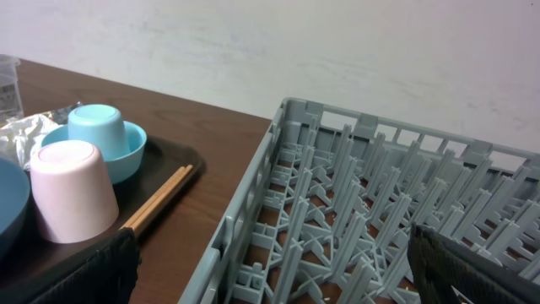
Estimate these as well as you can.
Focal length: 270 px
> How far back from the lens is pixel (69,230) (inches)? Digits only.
10.3
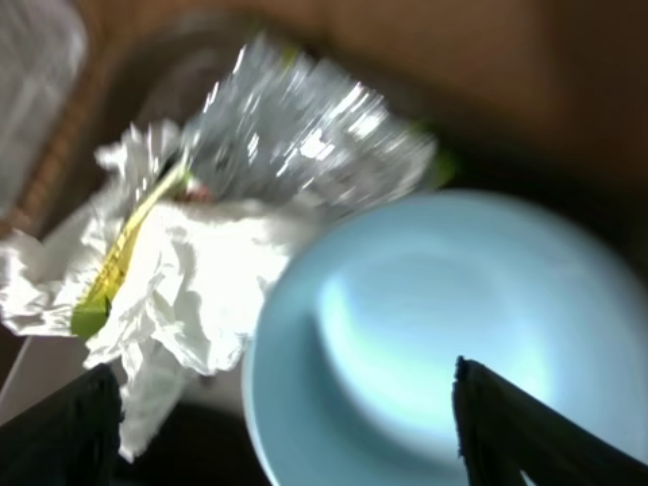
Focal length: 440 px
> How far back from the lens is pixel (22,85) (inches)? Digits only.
6.8
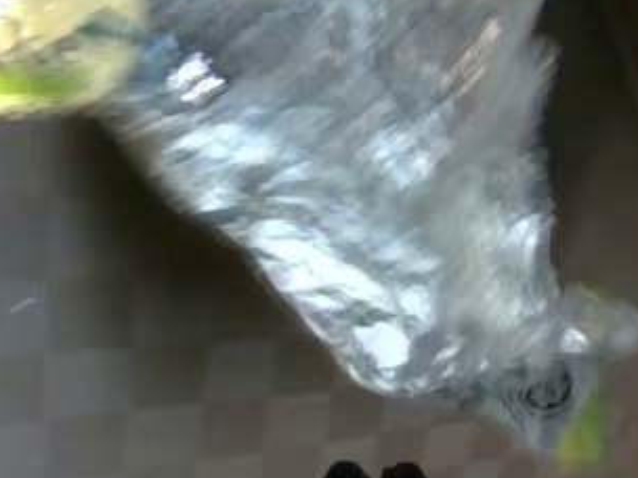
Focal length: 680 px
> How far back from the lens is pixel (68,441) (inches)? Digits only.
4.5
